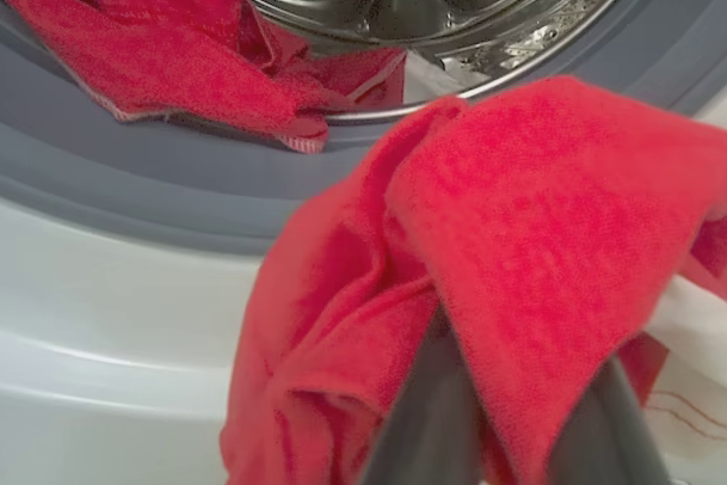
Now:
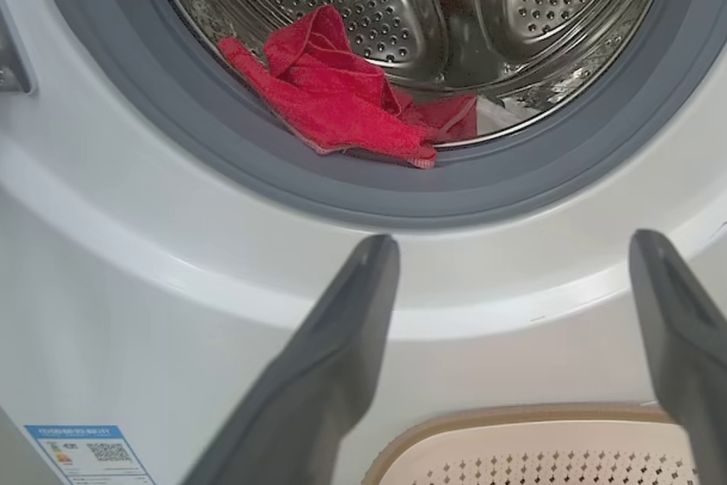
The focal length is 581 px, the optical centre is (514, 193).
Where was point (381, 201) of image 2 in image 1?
[216, 208]
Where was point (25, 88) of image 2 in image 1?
out of view
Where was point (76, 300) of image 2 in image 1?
out of view
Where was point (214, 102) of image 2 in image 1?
out of view
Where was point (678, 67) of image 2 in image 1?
out of view
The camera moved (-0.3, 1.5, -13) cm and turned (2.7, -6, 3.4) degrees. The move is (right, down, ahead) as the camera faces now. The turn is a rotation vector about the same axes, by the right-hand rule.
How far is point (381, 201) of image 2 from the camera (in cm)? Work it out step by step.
Same point in image 1: (216, 208)
Lens distortion: small
Without the rotation = (216, 208) rotated by (-2.7, 6, -3.4) degrees = (291, 249)
Disparity in x = 291 - 381 = -90 px
Pixels from centre = 291 - 514 = -223 px
Depth = (focal length · move right - pixels from centre · move ahead) / disparity = (581 · (-0.3) - (-223) · (-13)) / (-90) = (-174.3 - 2899) / (-90) = -3073.3 / (-90) = 34.1 cm
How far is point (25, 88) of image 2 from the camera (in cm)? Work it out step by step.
Same point in image 1: out of view, so can't triangulate
Estimated depth ≈ 26.7 cm
